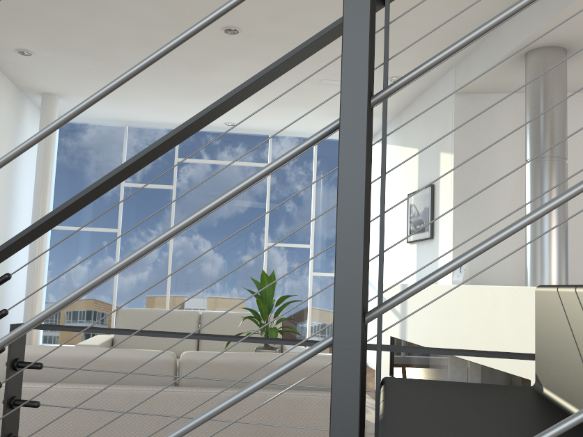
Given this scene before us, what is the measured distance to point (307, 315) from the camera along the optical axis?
6612mm

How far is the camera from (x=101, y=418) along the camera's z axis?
1981 mm

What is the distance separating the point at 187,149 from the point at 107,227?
1.18 metres

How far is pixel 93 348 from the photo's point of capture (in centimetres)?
208

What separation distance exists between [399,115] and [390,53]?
59.5 inches

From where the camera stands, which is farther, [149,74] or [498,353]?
[149,74]

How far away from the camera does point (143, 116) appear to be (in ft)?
20.1

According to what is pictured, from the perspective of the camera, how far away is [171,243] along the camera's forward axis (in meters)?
6.47

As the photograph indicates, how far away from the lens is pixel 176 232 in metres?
0.20

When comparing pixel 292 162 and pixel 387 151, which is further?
pixel 292 162

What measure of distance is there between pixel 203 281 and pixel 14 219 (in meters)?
1.98

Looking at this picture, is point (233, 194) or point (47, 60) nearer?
point (233, 194)

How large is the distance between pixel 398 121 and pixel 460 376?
9.73 feet

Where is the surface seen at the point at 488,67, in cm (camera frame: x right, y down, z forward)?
(123, -94, 389)

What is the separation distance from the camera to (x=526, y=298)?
2.68m

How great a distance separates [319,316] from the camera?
6629 mm

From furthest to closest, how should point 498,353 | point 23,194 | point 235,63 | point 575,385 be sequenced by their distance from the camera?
point 23,194 > point 235,63 > point 498,353 > point 575,385

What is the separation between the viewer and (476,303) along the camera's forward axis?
3.16 m

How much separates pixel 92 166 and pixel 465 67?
3.99 metres

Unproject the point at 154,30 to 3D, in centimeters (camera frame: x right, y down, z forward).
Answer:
(-89, -122, 397)

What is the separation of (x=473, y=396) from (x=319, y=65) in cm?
386

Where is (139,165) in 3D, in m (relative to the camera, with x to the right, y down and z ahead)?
(-0.28, -0.10, 1.14)

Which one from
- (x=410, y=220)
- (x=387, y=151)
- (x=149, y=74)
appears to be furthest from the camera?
(x=387, y=151)
